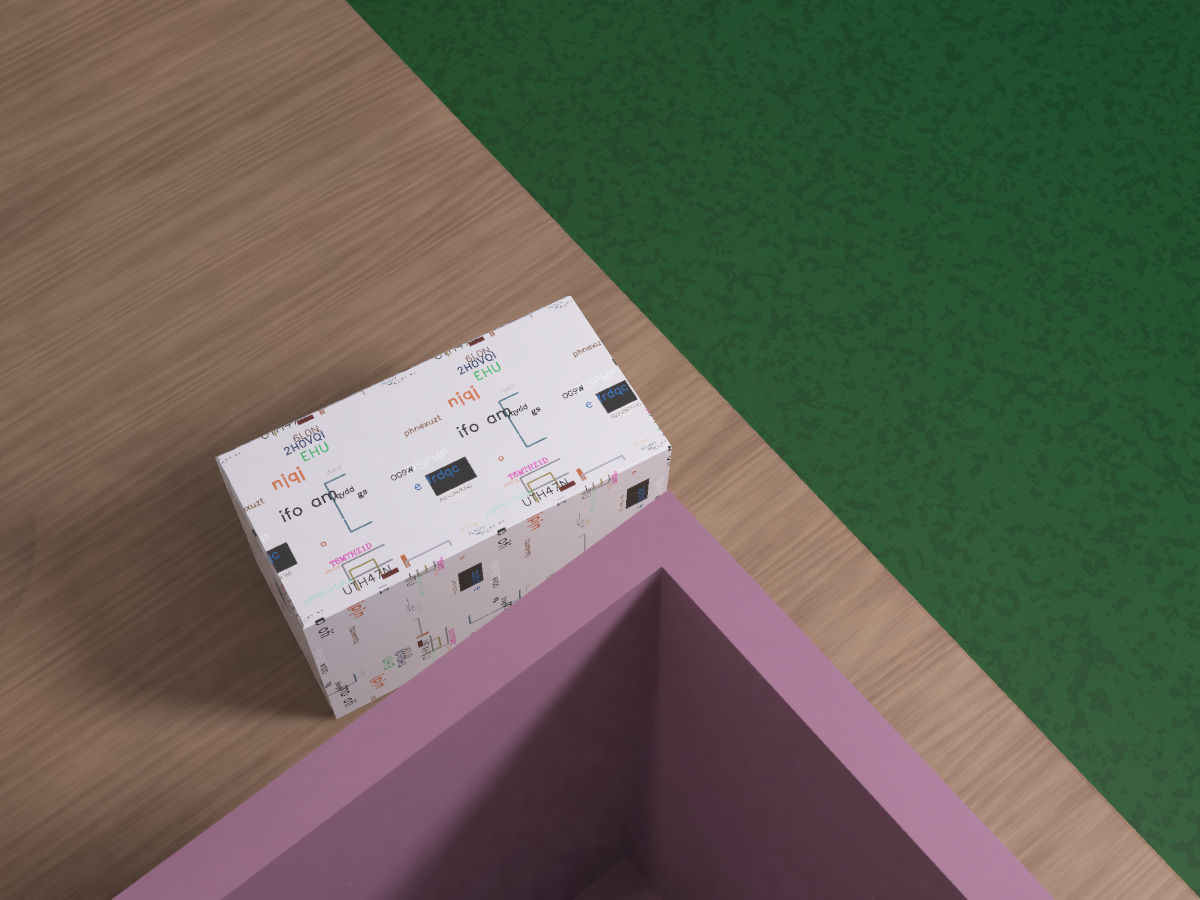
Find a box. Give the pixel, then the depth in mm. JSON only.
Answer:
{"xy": [443, 496], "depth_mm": 476}

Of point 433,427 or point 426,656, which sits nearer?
point 433,427

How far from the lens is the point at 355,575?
0.463 meters

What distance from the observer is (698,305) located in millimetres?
1423

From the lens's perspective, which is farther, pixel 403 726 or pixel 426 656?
pixel 426 656

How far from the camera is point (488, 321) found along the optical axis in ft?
1.968

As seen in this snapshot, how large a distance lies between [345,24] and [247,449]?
0.259 m

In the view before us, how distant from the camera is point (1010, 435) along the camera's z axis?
1365mm

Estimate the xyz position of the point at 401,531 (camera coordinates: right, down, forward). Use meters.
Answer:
(-0.059, 0.024, 0.471)

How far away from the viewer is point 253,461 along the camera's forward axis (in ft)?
1.578

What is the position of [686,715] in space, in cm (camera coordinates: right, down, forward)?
(1.9, 5.9, 35.6)

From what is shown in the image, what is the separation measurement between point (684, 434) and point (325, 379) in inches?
5.24

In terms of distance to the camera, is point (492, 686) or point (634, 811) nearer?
point (492, 686)

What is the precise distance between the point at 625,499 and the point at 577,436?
0.092ft

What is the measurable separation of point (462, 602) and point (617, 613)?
192mm

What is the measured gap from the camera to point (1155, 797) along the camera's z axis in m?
1.214

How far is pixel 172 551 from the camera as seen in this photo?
0.552 metres

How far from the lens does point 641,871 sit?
49.5cm
